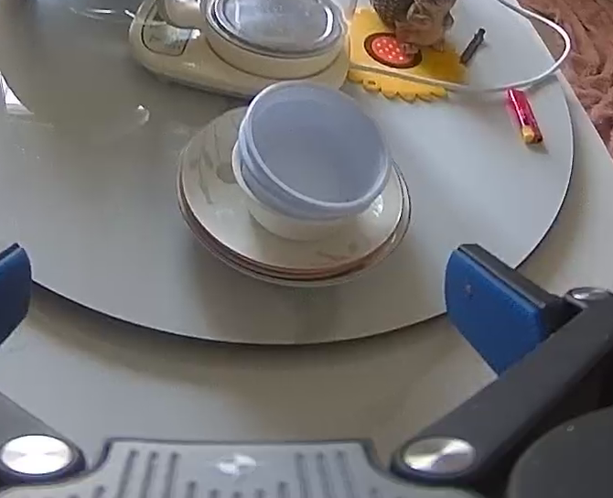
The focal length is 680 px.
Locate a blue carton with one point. no blue carton in view
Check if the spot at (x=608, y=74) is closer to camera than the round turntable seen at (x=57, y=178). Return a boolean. false
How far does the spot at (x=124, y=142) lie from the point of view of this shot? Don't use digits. six hundred forty-five millimetres
